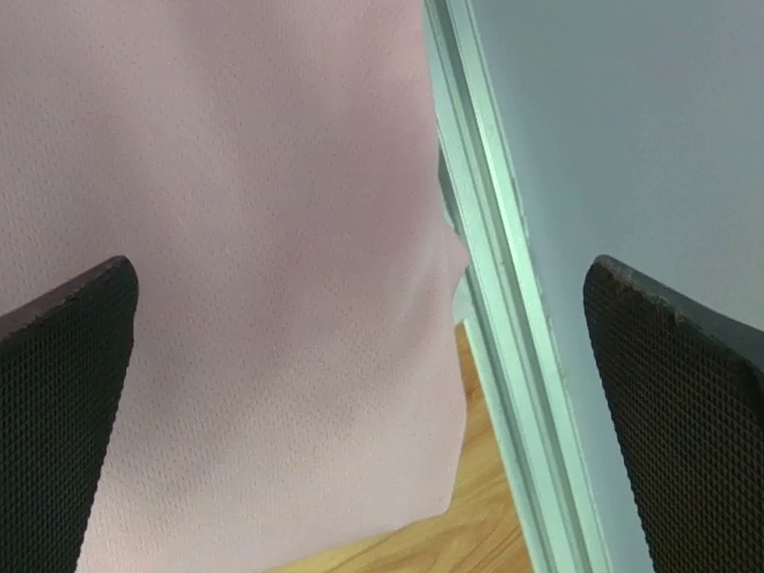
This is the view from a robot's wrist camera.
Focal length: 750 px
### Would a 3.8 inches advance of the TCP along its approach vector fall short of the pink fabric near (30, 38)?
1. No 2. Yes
1

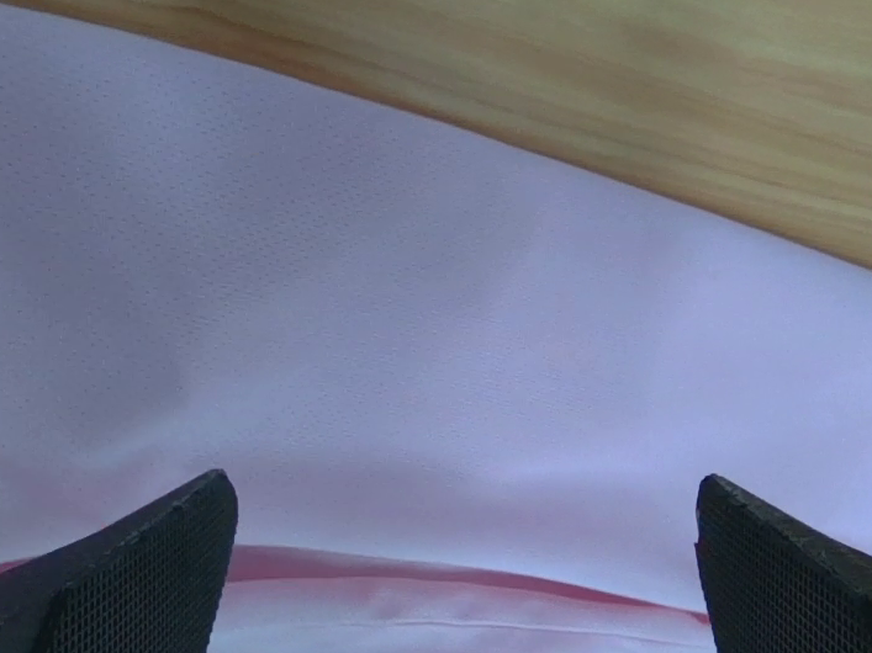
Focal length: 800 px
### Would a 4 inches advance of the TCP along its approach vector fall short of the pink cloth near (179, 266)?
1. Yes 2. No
2

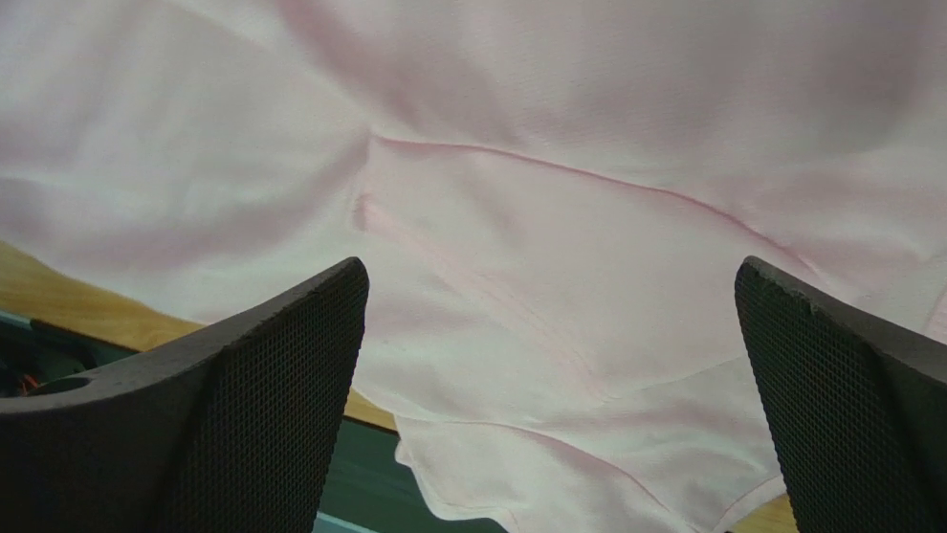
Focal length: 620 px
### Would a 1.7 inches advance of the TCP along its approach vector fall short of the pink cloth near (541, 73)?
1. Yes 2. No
1

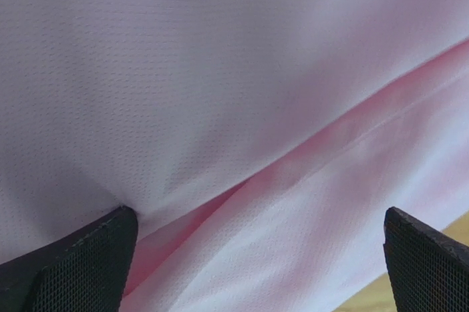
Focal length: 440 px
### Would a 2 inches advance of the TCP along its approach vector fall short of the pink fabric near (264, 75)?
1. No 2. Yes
1

